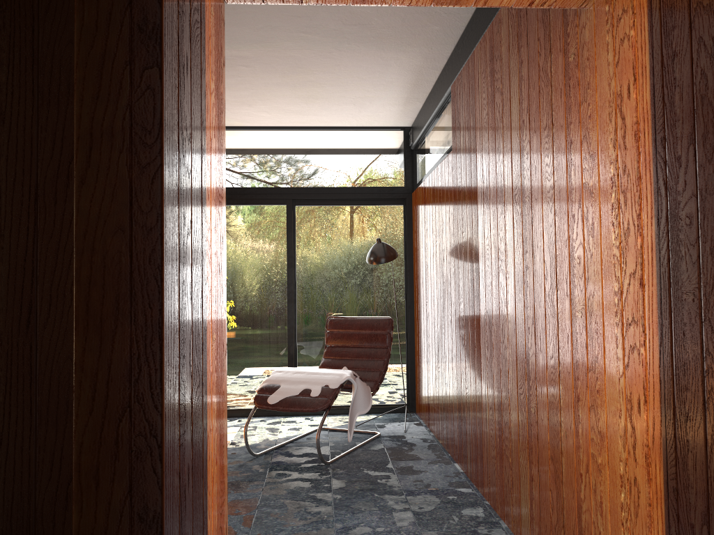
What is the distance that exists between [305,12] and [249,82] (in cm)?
118

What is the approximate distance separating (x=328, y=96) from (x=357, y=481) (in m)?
2.80

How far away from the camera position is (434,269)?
456 centimetres

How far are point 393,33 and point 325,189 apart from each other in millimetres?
2117

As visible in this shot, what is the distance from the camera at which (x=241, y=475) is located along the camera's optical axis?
368cm

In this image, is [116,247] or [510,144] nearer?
[116,247]

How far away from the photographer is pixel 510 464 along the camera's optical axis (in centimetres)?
277

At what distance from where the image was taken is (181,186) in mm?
1225

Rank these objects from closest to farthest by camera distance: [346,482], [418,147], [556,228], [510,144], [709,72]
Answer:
[709,72] < [556,228] < [510,144] < [346,482] < [418,147]

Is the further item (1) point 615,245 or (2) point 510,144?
(2) point 510,144

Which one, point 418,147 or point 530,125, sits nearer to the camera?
point 530,125

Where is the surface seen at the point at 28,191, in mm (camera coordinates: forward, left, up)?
(1645, 873, 203)

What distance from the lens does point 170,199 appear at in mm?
1131

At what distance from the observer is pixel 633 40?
165cm

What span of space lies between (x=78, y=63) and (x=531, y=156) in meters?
1.81

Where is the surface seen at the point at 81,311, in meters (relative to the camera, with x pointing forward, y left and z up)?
(1.06, 0.47, -0.08)

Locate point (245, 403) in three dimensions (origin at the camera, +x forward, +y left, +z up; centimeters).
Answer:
(544, 98, -120)

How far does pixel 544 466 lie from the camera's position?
2.34 meters

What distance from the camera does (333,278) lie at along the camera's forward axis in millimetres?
5573

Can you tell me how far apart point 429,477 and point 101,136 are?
3024 millimetres

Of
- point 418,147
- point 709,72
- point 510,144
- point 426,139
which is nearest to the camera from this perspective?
point 709,72

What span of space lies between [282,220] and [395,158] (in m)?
1.17

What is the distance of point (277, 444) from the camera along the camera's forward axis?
4.33 meters
